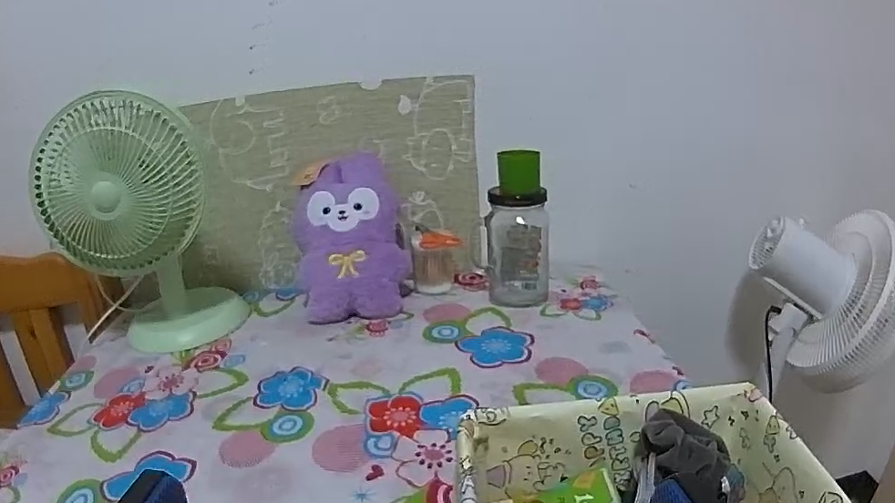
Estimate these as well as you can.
**distance from camera to the green lid? In centimeters, please. Leave out the unit.**
62.2

**Determine whether the purple plush toy is narrower than 6 cm. Yes or no?**
no

**Looking at this photo, what's the depth of the green desk fan? In centimeters, please. Leave out the unit.**
50.8

**Depth reading at the purple plush toy? In centimeters, please. Leave out the unit.**
66.3

